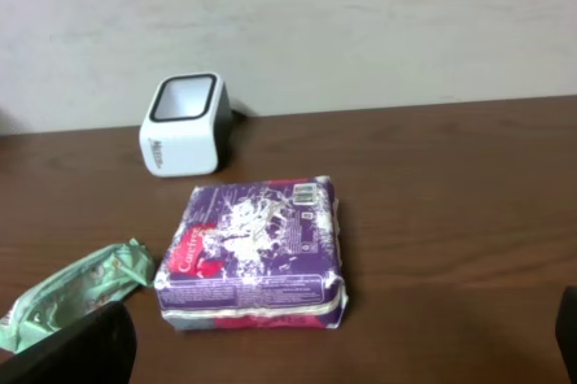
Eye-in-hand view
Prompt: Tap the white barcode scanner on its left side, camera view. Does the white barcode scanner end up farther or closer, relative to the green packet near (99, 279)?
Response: Farther

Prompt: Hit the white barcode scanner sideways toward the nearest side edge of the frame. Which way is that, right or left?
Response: Left

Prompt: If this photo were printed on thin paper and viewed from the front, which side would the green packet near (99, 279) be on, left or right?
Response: Left

